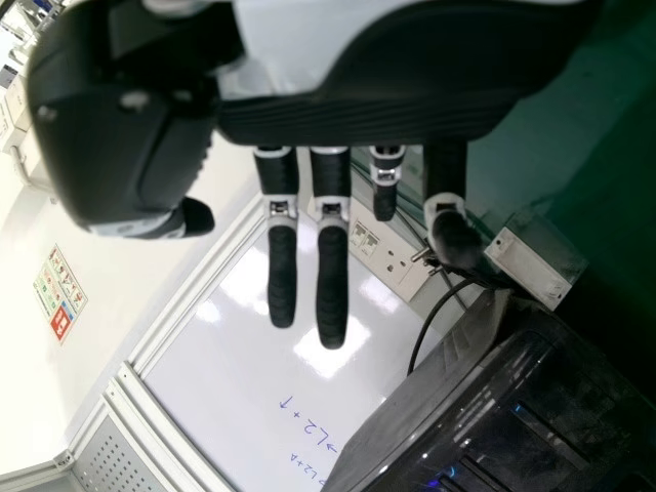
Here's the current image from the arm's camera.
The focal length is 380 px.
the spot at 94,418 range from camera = 19cm.
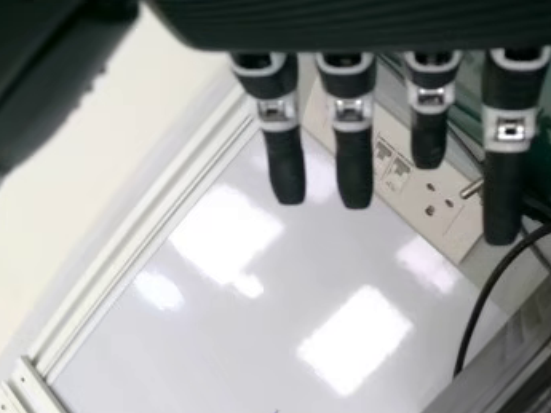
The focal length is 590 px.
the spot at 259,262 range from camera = 21cm.
